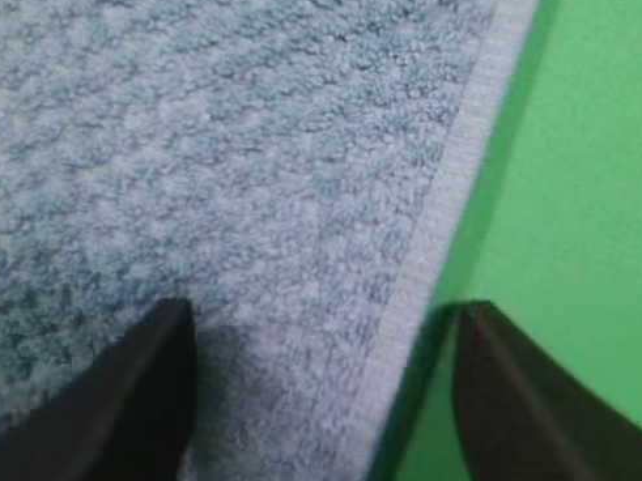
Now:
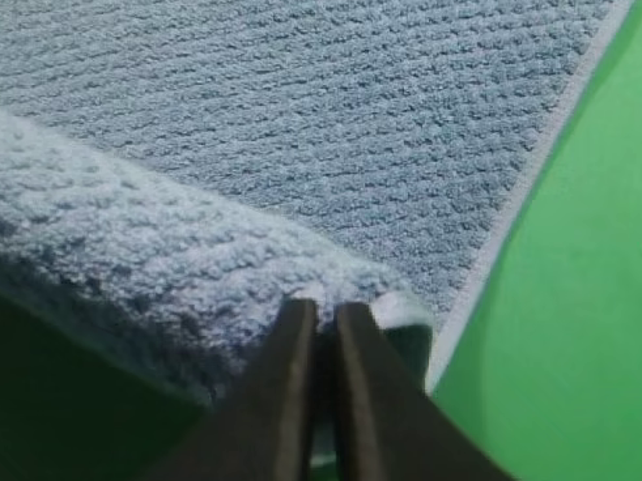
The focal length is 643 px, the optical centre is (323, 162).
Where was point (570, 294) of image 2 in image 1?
out of view
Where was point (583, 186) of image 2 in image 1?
out of view
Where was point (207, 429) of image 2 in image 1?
on the gripper
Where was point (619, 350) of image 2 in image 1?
out of view
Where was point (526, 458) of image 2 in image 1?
out of view
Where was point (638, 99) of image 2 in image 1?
out of view
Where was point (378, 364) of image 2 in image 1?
on the gripper
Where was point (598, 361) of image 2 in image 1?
out of view
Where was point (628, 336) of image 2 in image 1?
out of view
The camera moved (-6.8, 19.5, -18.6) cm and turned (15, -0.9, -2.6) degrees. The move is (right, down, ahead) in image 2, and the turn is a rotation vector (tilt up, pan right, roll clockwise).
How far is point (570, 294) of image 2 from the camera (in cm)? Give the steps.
In image 1: out of view, so can't triangulate
Depth by eye ≈ 24.8 cm
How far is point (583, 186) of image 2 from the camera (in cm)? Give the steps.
In image 1: out of view, so can't triangulate
Depth by eye ≈ 25.8 cm
